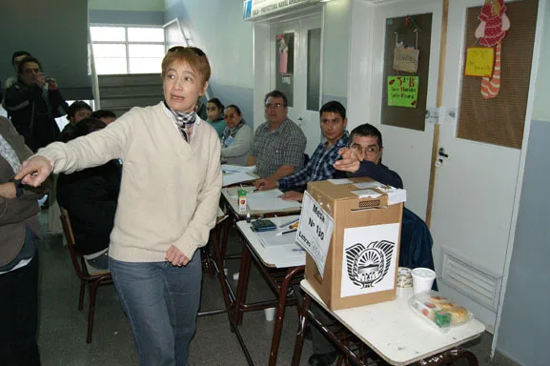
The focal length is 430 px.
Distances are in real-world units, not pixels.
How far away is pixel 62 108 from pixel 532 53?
4.42 meters

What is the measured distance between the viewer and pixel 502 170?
7.94 ft

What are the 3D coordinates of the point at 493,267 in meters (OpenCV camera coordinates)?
(1.27, 0.49, 2.51)

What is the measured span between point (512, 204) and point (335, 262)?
1.50m

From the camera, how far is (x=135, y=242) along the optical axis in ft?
5.16

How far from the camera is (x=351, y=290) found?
1.41m

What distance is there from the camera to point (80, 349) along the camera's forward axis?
255cm

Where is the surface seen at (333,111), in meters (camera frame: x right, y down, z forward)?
(0.39, -0.48, 2.91)

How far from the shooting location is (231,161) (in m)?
4.73

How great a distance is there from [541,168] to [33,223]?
7.35 feet

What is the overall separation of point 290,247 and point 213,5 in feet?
18.0

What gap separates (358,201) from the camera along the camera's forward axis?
4.32 ft

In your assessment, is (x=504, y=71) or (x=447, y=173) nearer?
(x=504, y=71)

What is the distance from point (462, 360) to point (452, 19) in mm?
2046

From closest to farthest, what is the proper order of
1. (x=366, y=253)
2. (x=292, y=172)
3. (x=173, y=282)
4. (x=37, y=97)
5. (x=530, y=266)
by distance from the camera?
(x=366, y=253) < (x=173, y=282) < (x=530, y=266) < (x=292, y=172) < (x=37, y=97)

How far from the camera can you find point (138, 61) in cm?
1091

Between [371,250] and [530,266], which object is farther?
[530,266]

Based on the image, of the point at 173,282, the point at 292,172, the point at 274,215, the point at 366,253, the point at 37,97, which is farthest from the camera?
the point at 37,97

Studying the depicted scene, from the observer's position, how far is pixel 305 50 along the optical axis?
4465 millimetres

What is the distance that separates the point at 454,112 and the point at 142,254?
2.14 m

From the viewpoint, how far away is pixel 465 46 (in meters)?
2.63

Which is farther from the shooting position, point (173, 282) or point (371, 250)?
point (173, 282)

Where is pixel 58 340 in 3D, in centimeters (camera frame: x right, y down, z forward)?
(-132, 96, 263)
